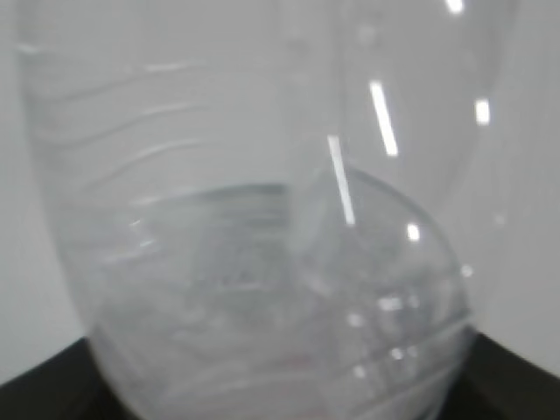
How far is the surface at (4, 273) from me, looking through this camera? Answer in cm.
Looks like 30.2 centimeters.
Tell me the distance from the viewpoint to the surface at (10, 177). Answer in cm.
The camera is 30.9 centimeters from the surface at (10, 177).
Which is nearest the camera out of the surface at (3, 346) and the surface at (61, 293)?
The surface at (3, 346) is nearer the lens.
